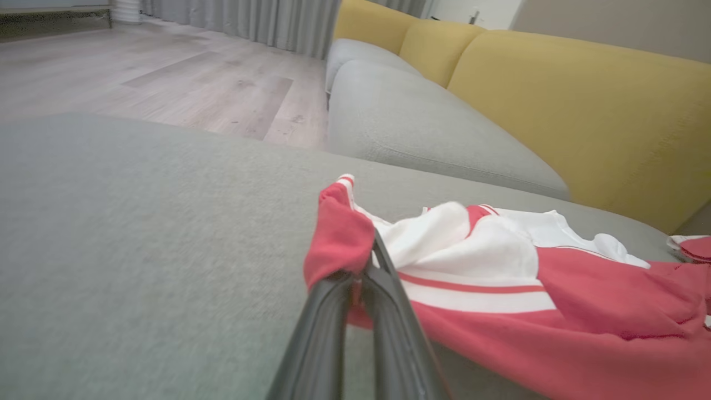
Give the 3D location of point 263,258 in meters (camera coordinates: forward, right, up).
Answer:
(0.173, -0.059, -0.030)

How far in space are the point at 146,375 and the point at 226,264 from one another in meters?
0.07

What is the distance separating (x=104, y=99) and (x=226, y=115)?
1.552 ft

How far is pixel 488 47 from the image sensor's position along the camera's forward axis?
1175 millimetres

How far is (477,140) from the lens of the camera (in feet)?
2.10

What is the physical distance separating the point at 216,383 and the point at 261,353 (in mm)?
22

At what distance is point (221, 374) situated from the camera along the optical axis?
11.8 centimetres

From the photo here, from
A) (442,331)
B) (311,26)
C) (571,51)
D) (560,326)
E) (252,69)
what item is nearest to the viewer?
(442,331)

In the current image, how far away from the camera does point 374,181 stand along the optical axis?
30.4cm

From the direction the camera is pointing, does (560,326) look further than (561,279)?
No

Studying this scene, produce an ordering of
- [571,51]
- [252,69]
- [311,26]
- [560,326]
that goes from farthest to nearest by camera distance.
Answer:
[311,26], [252,69], [571,51], [560,326]

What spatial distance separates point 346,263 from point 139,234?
0.509 ft

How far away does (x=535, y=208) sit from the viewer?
360 millimetres

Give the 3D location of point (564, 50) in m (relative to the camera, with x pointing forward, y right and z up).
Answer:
(0.809, 0.648, 0.499)

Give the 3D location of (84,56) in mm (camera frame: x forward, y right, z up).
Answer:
(1388, -1484, 849)

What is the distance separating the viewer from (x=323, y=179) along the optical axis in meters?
0.28

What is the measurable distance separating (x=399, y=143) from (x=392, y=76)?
0.65 m

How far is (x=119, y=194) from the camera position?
18.9 centimetres

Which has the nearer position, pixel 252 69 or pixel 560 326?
pixel 560 326

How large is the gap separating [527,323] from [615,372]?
0.06 m

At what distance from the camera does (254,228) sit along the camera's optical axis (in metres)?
0.19

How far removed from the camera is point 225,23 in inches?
114.40

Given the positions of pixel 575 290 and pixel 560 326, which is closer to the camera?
pixel 560 326
